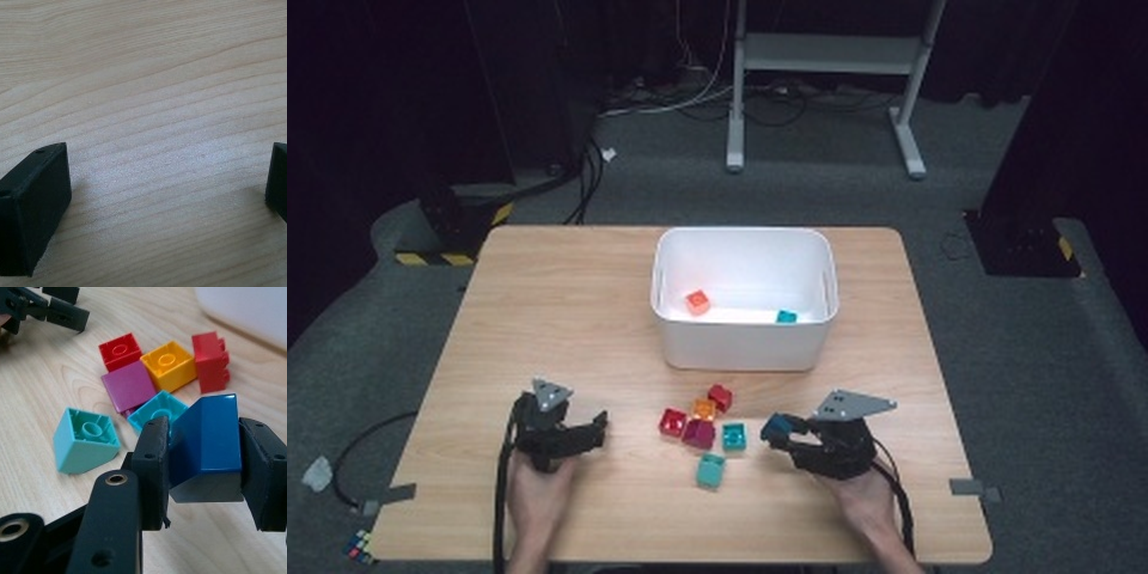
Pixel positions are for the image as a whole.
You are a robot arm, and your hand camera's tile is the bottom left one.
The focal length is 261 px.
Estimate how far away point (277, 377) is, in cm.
19.4
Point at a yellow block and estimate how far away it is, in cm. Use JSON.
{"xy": [169, 361], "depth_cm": 20.2}
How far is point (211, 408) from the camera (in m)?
0.093
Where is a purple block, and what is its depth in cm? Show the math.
Position in the image: (127, 382)
Endpoints: (110, 395), (148, 376)
Size in the image = √((148 - 110)² + (395 - 376)²) = 42 px
Actual size ≈ 3.0 cm
Depth = focal length · actual size / size in the image = 261 · 3.0 / 42 = 18.6 cm
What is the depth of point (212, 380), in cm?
18.7
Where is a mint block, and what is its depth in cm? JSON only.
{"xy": [85, 440], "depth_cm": 15.5}
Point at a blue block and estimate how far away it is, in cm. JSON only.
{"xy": [207, 445], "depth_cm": 8.8}
